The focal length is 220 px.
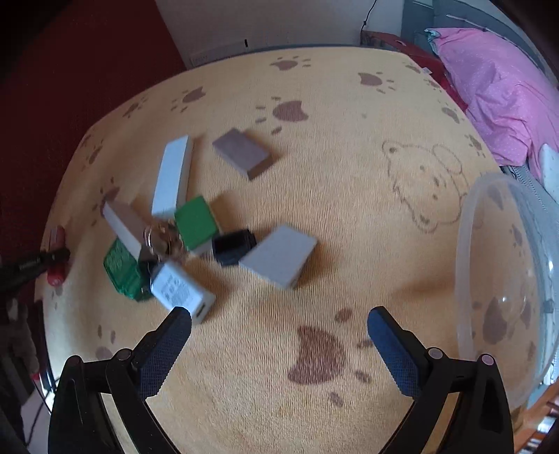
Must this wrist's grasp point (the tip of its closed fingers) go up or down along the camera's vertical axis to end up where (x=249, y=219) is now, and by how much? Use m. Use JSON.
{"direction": "up", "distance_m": 0.058}

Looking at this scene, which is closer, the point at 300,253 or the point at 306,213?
the point at 300,253

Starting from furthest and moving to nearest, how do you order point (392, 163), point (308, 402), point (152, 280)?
point (392, 163), point (152, 280), point (308, 402)

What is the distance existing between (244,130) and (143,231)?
14.1 centimetres

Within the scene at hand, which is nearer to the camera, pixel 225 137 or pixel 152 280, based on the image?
pixel 152 280

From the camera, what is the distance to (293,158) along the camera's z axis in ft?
0.597

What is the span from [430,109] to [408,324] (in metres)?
0.267

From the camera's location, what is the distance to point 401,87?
0.681ft

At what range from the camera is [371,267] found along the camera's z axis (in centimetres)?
14.5

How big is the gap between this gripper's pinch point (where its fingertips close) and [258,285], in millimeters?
30

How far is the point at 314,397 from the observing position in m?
0.122

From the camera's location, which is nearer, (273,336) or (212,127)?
(273,336)

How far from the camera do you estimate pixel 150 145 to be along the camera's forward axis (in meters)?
0.224

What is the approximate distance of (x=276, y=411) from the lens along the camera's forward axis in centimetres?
12.2

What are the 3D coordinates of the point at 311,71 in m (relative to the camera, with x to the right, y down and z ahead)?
(0.043, -0.248, 0.231)

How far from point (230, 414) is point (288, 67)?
41.6cm

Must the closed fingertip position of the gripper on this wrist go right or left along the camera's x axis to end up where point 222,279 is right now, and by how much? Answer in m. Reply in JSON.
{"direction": "left", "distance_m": 0.045}

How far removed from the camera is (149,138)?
0.230m

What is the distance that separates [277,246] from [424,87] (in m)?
0.337

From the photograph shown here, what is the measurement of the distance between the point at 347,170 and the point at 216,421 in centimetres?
23.6

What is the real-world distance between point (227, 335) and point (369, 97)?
11.50 inches

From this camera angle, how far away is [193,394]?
13.2cm

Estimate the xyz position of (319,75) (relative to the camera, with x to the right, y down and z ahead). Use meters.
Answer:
(0.053, -0.235, 0.225)

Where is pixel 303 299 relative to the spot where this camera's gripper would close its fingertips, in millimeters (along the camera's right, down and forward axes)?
(15, 1, 16)

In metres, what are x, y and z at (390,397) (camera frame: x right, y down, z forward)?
(0.080, 0.110, 0.113)

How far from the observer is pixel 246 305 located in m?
0.149

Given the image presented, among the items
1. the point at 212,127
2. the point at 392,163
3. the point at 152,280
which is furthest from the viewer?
the point at 212,127
